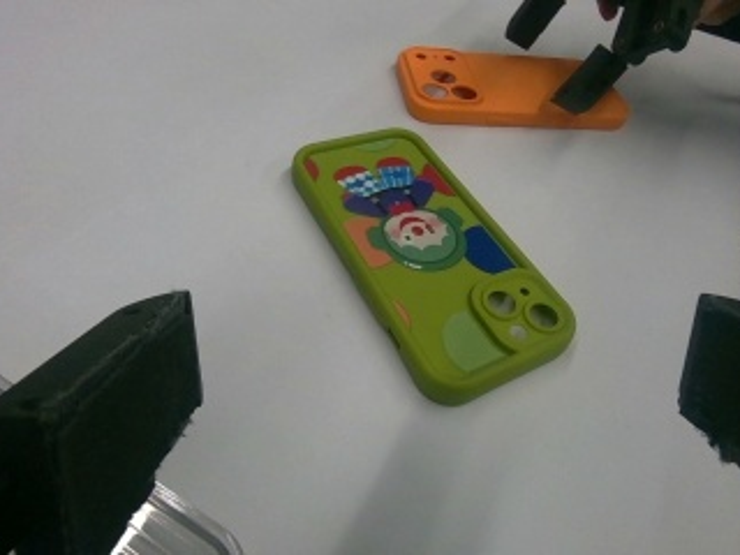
(1) Measured from the camera, is pixel column 304, row 223 farther than pixel column 137, row 463? Answer yes or no.
Solution: Yes
(2) Does this frame include the green phone case? Answer yes or no.
Solution: Yes
